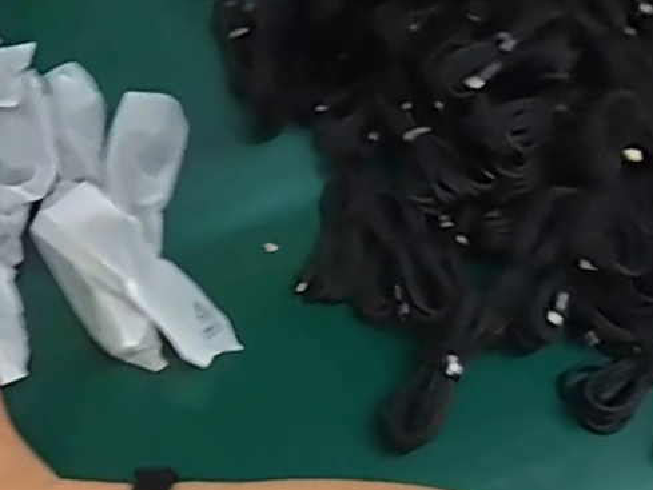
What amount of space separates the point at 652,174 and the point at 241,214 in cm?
27.5

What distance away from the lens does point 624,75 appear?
572mm

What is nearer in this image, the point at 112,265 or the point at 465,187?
the point at 112,265

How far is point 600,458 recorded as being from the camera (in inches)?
20.74

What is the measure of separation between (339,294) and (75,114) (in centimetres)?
24.2

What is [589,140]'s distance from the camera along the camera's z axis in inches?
22.30

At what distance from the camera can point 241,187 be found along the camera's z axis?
618mm

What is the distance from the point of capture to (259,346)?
530 millimetres

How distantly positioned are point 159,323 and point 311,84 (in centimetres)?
25.5

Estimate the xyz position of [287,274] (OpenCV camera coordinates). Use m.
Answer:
(-0.029, 0.022, 0.561)

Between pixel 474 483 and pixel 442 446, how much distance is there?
29 millimetres

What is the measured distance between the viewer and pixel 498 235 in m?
0.572

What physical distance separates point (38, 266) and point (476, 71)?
0.340 meters

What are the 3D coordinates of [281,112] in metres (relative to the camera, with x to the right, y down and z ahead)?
(-0.039, -0.105, 0.643)

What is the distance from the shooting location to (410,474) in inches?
19.42

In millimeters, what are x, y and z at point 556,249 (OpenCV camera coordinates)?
(147, 5, 557)

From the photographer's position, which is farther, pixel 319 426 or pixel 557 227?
pixel 557 227

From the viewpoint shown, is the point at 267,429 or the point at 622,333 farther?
the point at 622,333

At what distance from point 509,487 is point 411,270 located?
5.91 inches

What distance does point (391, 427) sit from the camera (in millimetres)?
503

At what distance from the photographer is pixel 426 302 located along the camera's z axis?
0.528m
